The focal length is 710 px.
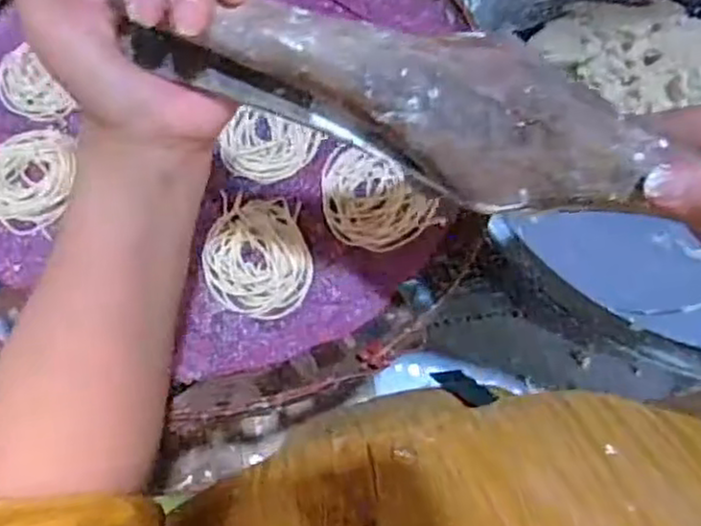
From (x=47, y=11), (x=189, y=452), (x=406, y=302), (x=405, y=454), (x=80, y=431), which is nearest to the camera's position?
(x=47, y=11)

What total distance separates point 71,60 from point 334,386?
0.236 meters

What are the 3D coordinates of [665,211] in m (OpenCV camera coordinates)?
(0.125, -0.021, 0.291)

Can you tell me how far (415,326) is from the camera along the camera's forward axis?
43.8 cm

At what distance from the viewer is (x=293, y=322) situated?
0.437 metres

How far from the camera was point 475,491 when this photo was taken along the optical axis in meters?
0.307

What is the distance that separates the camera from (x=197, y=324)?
1.437ft

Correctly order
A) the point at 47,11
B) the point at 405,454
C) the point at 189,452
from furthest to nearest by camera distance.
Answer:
the point at 189,452 → the point at 405,454 → the point at 47,11

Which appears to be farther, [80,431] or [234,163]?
[234,163]

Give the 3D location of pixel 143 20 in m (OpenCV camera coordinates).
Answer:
(-0.076, -0.089, 0.251)

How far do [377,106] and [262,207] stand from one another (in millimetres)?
197

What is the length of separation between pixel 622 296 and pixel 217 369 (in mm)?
412

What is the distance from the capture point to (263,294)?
43.9 cm

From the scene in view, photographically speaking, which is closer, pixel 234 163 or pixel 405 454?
pixel 405 454

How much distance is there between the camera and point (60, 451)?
304mm

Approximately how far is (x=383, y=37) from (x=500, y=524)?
0.637ft

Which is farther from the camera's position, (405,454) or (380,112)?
(405,454)

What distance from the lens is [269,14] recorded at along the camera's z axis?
0.266 meters

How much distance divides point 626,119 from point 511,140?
50mm

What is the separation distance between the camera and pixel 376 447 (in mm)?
345

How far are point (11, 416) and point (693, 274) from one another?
582 millimetres

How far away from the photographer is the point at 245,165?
46.6 centimetres

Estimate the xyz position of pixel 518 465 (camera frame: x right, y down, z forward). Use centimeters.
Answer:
(7.3, 8.8, 32.3)
